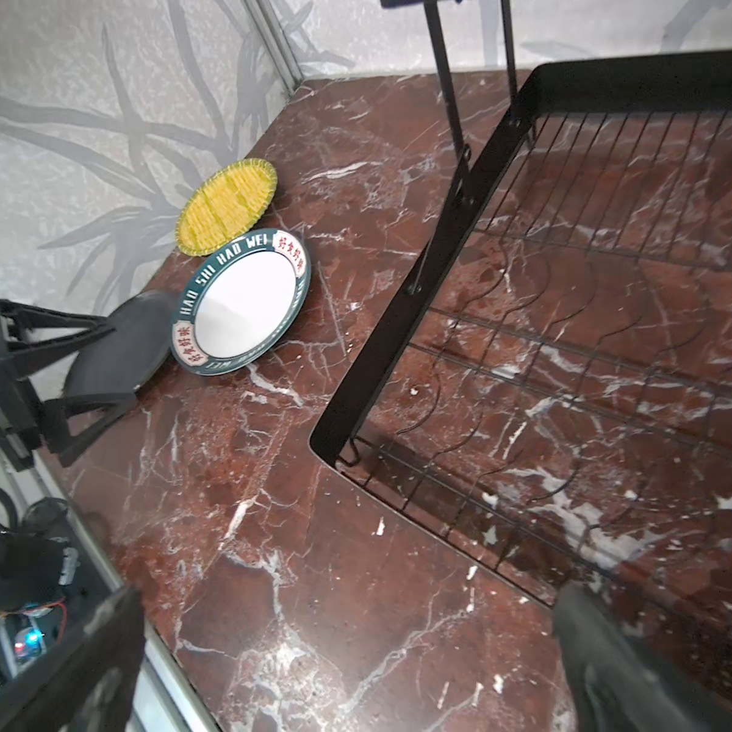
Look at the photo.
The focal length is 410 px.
State the lateral offset of the dish rack located at (638, 394) with respect to the gripper tips. Give it in cm. A rough figure will do. Leave out the unit. Count left as positive.
-21
how far do the fingers have to go forward to get to the dish rack located at (638, 394)
Give it in cm. A rough figure will do. Leave out the unit.
20
